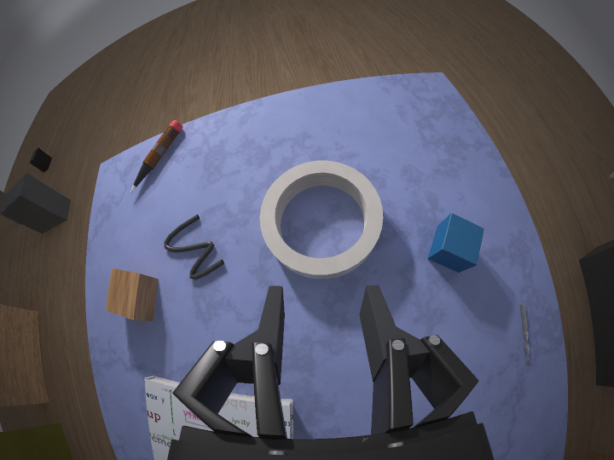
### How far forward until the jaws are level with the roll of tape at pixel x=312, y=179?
About 137 mm.

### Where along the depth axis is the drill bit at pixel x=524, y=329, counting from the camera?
It's 166 mm away.

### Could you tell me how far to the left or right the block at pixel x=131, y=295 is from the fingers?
It comes to 171 mm left.

